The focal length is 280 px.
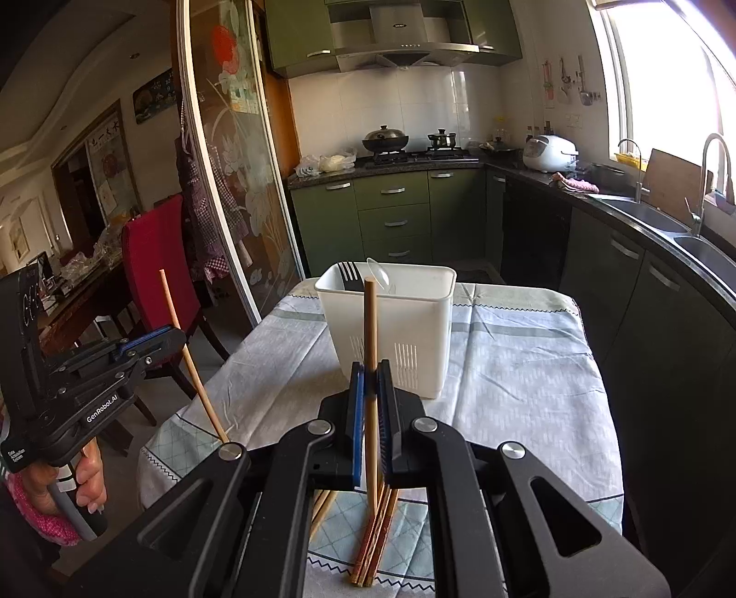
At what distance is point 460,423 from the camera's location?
0.300 m

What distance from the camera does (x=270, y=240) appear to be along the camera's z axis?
135.8cm

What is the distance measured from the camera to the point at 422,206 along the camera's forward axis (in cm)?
171.9

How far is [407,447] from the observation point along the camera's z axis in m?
0.073

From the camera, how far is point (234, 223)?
38.88 inches

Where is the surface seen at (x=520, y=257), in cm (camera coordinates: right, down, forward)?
(83.8, -24.9, 136.2)

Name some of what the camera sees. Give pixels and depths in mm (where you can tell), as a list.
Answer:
- red chair (157,267)
- white spoon (380,274)
- black fork (347,276): 340 mm
- table (529,368): 343 mm
- sink counter (667,221)

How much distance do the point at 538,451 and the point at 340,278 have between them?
0.314 m

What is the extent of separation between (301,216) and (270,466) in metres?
1.833

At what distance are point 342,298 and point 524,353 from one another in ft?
0.932

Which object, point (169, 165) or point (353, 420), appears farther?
point (169, 165)

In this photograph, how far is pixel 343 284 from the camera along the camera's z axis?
34.6 cm

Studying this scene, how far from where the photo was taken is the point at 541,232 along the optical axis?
3.605 ft

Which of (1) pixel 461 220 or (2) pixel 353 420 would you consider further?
(1) pixel 461 220

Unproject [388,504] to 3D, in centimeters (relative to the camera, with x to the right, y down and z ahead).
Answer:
(2.3, 20.0, 23.1)

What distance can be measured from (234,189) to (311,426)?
1.148 metres

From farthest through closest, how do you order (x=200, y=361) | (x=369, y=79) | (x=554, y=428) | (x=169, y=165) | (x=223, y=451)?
(x=169, y=165), (x=369, y=79), (x=200, y=361), (x=554, y=428), (x=223, y=451)

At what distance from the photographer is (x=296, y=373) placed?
410mm
